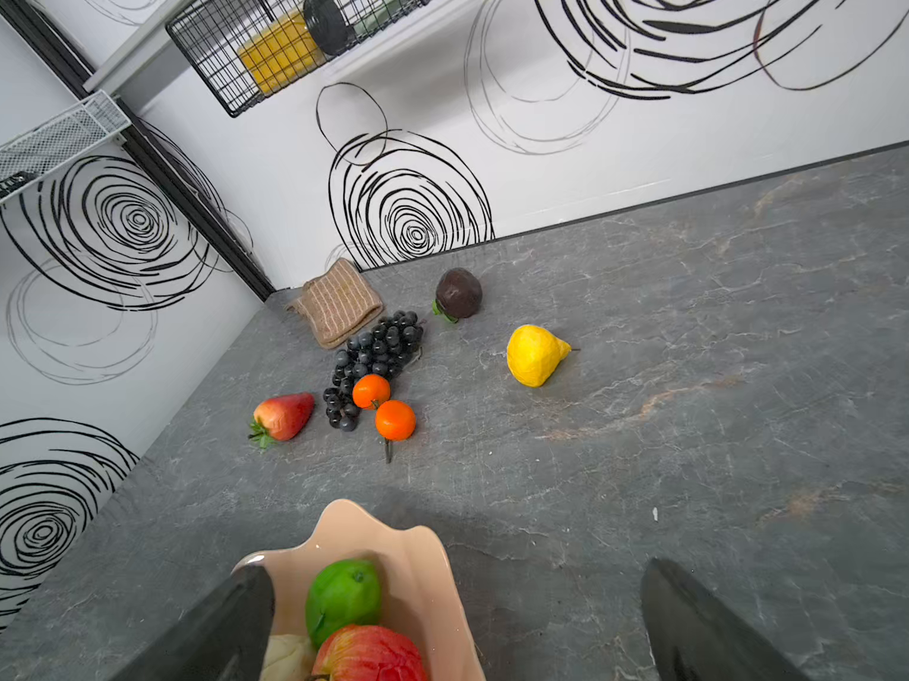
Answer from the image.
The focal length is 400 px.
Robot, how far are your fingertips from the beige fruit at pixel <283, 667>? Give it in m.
0.246

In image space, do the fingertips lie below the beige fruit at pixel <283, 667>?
no

